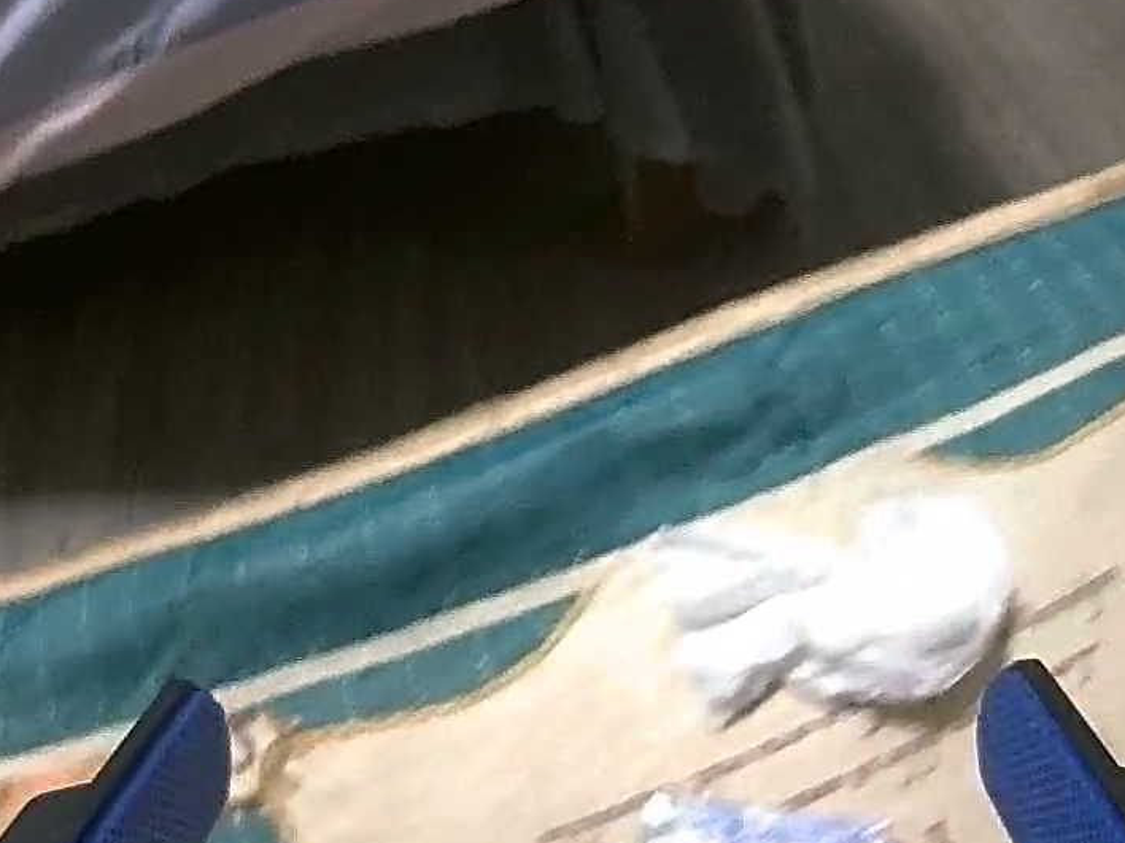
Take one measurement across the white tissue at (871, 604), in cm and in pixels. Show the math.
Actual size ≈ 8.8 cm
Endpoints: (679, 629), (1012, 586)
Size in the image = √((1012 − 679)² + (629 − 586)²) = 336 px
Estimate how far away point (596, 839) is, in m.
0.223
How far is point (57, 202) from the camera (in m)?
0.512
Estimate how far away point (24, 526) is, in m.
0.570
